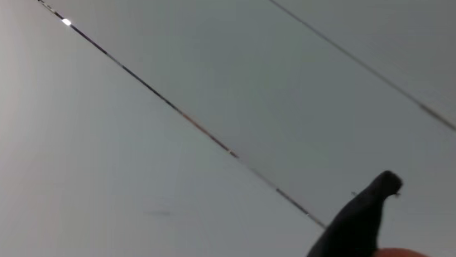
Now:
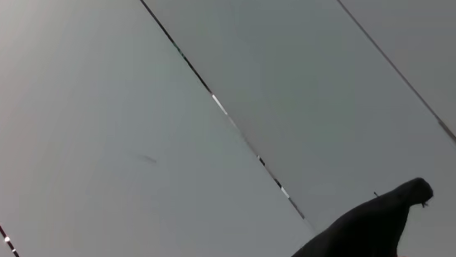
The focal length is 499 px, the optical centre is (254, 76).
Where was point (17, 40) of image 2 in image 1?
[10, 134]
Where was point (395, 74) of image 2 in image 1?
[368, 73]
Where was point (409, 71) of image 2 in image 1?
[380, 67]
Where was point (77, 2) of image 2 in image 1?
[59, 83]
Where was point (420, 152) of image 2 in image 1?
[412, 139]
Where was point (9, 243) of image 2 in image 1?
out of view
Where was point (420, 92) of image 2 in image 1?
[396, 83]
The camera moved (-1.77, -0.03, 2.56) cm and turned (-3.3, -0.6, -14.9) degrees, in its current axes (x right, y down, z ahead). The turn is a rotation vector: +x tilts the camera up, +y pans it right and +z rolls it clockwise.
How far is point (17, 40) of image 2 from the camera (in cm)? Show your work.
Match in image 1: (10, 134)
Lens distortion: small
Corrected for the turn = (10, 134) rotated by (3.3, 0.6, 14.9) degrees = (14, 42)
Parallax in x = 14 − 17 = -3 px, too small to triangulate
Estimated depth ≈ 88.6 cm
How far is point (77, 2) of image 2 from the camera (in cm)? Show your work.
Match in image 1: (59, 83)
Lens distortion: small
Corrected for the turn = (59, 83) rotated by (3.3, 0.6, 14.9) degrees = (73, 5)
Parallax in x = 73 − 77 = -4 px, too small to triangulate
Estimated depth ≈ 94.4 cm
